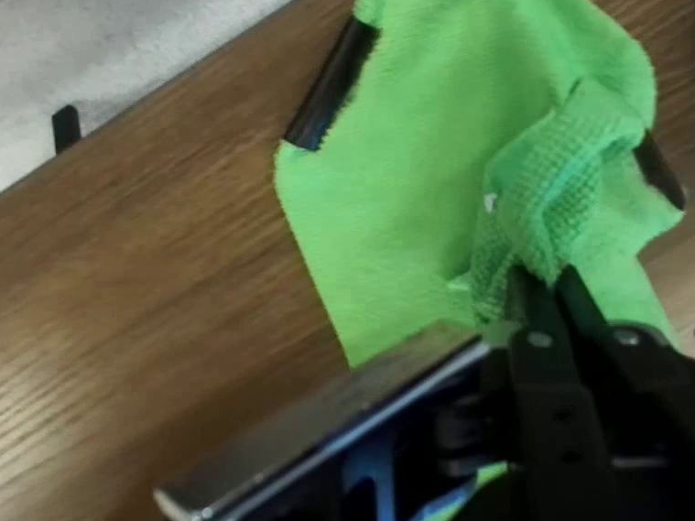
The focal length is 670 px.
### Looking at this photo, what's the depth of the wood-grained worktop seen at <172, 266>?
25.6 centimetres

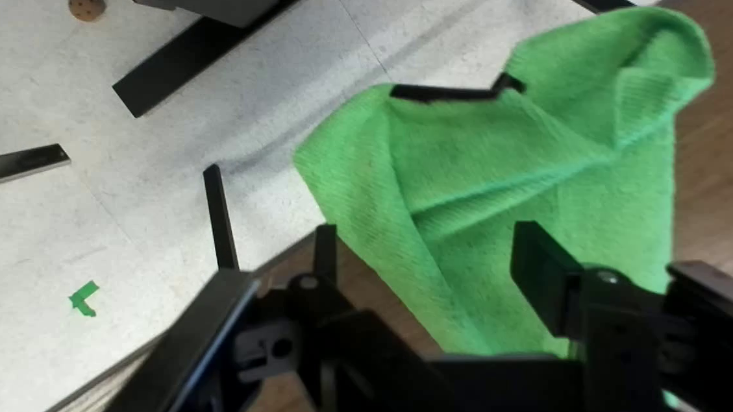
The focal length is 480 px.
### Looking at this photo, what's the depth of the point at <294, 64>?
82.2 centimetres

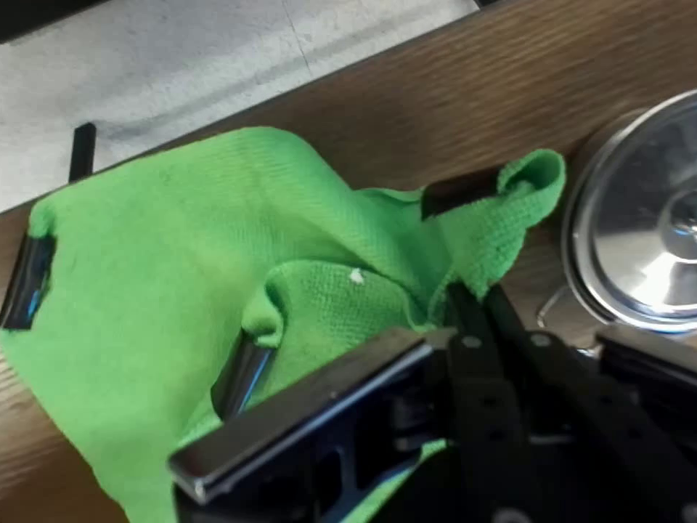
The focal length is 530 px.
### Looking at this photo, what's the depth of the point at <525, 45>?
19.6 centimetres

